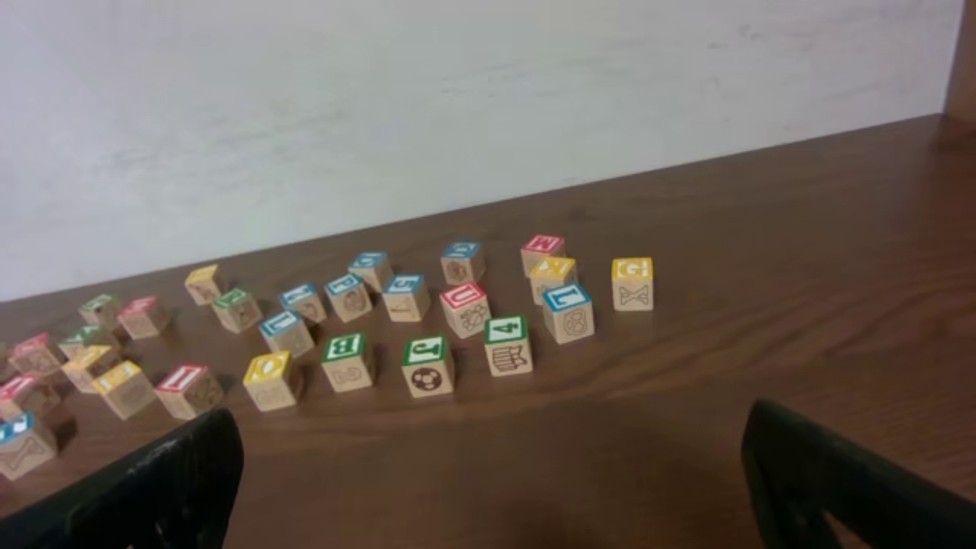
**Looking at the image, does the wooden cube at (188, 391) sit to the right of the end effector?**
no

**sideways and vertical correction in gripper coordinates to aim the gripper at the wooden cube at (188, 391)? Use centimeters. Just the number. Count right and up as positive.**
(-22.1, -16.1)

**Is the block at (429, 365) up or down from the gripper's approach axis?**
down

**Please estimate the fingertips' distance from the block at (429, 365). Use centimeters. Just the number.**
24.7

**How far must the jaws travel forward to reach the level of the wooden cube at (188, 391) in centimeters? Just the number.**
22.2

